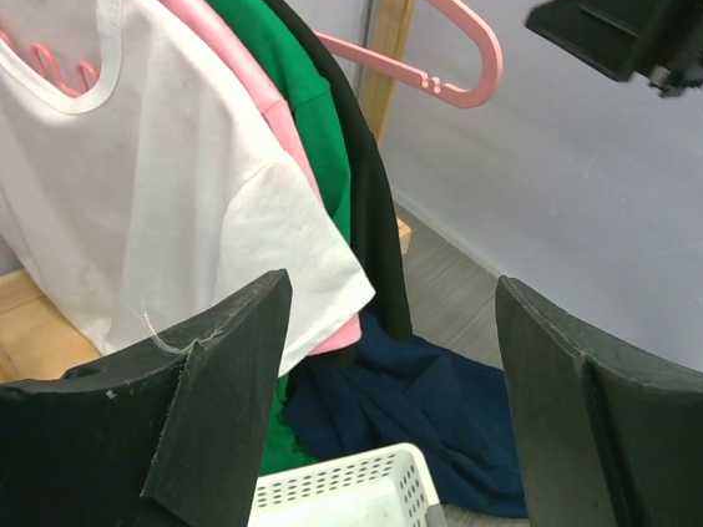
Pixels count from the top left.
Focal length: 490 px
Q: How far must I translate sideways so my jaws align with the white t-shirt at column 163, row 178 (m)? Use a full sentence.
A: The lateral shift required before the jaws line up with the white t-shirt at column 163, row 178 is 0.155 meters to the left.
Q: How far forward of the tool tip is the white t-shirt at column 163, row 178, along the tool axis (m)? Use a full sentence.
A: Along the tool axis, the white t-shirt at column 163, row 178 sits beyond the tool tip by 0.149 meters.
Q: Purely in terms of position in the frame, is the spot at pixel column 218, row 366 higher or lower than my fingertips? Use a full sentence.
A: The spot at pixel column 218, row 366 is lower in the frame.
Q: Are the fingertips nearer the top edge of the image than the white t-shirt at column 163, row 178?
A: No.
